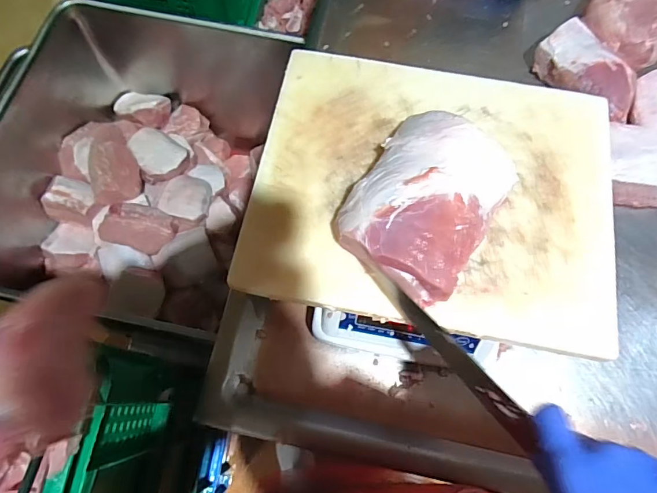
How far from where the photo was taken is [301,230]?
1.457 ft

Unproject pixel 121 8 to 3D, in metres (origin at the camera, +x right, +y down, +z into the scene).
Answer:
(-0.494, -0.565, 1.026)

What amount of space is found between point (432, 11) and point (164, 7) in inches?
24.87

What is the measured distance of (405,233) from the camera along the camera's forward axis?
1.251 ft

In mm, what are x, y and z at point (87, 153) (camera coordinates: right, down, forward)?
(-597, -230, 1066)

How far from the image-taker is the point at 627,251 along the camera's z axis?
2.031 ft

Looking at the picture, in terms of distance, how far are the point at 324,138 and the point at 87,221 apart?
0.801m

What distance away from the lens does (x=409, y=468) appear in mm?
510

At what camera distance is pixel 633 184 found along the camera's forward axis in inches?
24.80

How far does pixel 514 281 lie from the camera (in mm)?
427

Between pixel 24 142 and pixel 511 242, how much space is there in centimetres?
104.8

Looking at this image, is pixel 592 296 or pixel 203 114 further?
pixel 203 114

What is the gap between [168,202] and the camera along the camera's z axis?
3.560 ft

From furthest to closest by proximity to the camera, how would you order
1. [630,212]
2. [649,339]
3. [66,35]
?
[66,35] > [630,212] > [649,339]

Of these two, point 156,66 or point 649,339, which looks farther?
point 156,66

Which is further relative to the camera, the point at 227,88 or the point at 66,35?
the point at 227,88

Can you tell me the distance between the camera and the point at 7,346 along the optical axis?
24.1 cm

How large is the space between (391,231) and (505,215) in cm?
15.1

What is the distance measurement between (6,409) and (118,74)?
1160 millimetres

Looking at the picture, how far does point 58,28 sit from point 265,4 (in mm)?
585

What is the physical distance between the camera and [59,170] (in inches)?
41.72

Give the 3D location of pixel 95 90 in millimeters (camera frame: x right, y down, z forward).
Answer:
(-622, -416, 1149)

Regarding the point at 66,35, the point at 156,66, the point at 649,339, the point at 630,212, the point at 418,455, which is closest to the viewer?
the point at 418,455
